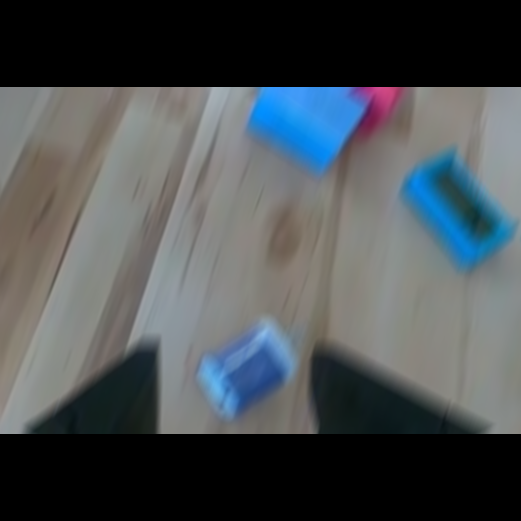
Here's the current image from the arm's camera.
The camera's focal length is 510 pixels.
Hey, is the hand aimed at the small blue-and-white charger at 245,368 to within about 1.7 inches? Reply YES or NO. NO.
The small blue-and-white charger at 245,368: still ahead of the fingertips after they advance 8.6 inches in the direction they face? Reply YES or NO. NO.
